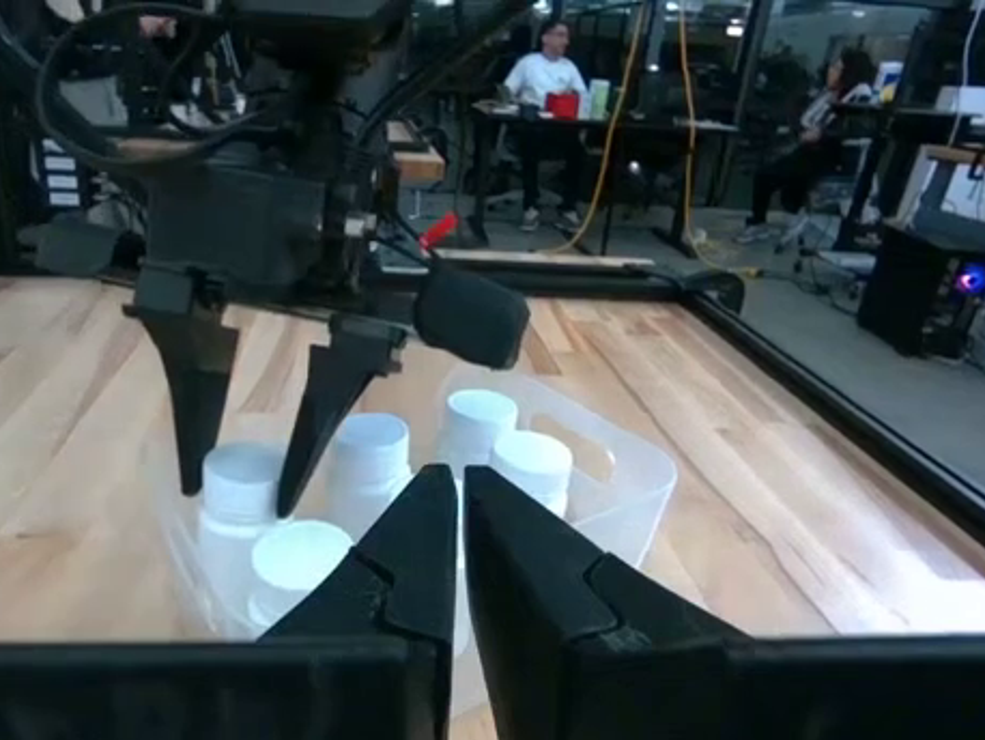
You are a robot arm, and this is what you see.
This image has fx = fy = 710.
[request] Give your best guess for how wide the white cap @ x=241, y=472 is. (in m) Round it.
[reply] 0.03 m
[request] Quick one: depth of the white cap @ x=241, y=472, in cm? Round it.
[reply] 28 cm
